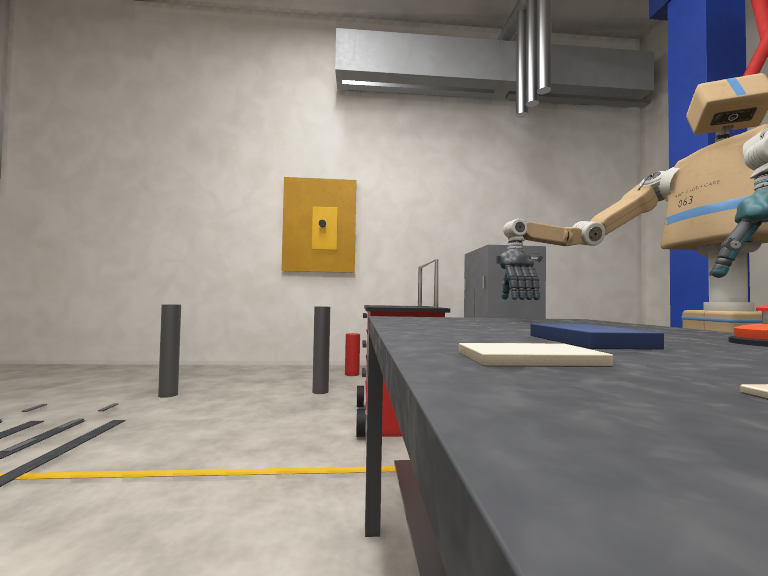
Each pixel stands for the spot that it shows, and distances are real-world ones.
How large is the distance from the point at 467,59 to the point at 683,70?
8.175 ft

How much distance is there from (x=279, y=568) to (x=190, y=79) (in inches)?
227.92

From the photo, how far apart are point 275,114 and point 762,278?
6.12m

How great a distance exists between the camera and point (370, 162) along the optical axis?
4982 mm

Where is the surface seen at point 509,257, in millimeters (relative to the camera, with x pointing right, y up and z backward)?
(500, 121, -1385)

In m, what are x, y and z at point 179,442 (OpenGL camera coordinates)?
(-1.303, -0.985, -2.215)

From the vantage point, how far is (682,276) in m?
2.98

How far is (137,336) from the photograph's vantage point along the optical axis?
4.67 meters

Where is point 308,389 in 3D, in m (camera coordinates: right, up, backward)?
(-0.771, -1.036, -3.549)

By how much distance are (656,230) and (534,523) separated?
627.0 centimetres

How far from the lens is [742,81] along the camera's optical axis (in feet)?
3.80

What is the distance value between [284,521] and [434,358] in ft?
4.66

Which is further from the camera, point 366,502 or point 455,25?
point 455,25

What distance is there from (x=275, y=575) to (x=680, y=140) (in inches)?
163.22

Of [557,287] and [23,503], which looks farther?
[557,287]

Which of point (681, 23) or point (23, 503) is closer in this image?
point (23, 503)

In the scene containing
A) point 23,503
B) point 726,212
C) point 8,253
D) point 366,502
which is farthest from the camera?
point 8,253

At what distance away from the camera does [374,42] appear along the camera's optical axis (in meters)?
4.55

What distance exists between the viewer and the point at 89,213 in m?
4.68

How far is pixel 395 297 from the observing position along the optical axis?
4950 millimetres

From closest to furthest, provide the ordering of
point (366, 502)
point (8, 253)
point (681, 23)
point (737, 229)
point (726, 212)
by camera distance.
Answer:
point (737, 229)
point (726, 212)
point (366, 502)
point (681, 23)
point (8, 253)

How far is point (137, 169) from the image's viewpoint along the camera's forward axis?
4.74 meters

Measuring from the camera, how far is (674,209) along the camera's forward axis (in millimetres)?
1323
